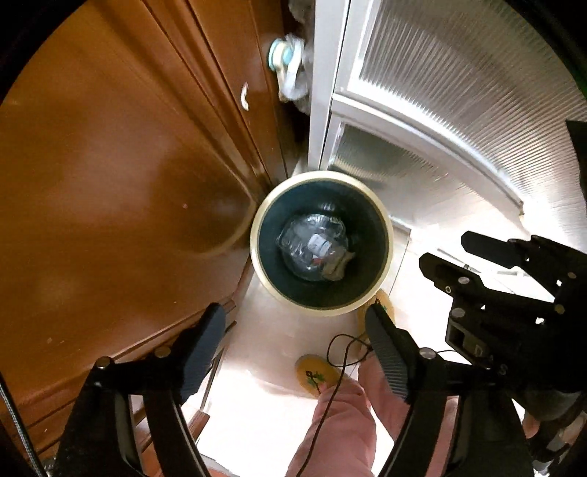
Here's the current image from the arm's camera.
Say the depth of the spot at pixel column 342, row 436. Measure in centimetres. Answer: That's 33.3 cm.
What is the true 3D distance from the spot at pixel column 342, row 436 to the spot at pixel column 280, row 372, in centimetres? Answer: 28.8 cm
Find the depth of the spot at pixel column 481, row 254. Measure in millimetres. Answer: 128 mm, roughly.
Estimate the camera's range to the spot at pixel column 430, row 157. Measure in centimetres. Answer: Somewhere near 19.2 cm.
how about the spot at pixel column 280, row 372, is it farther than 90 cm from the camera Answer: No.
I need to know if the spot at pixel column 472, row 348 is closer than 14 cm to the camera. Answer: Yes.
